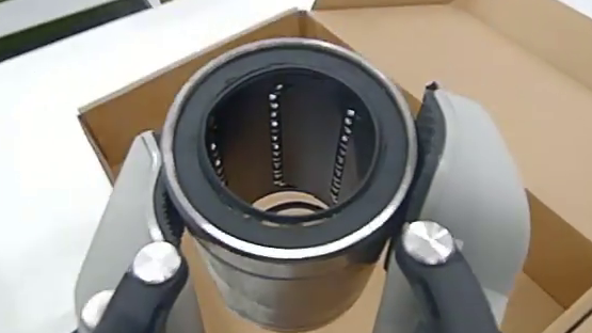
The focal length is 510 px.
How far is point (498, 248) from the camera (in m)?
0.096
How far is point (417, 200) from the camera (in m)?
0.101
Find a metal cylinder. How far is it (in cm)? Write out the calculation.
Location: (287, 234)
Edges: (191, 234), (411, 115)
Size in pixels = √((411 − 191)² + (234 − 115)²) = 250 px
Physical size ≈ 5.2 cm
Distance = focal length × physical size / size in pixels = 510 × 5.2 / 250 = 10.6 cm
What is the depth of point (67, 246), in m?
0.392
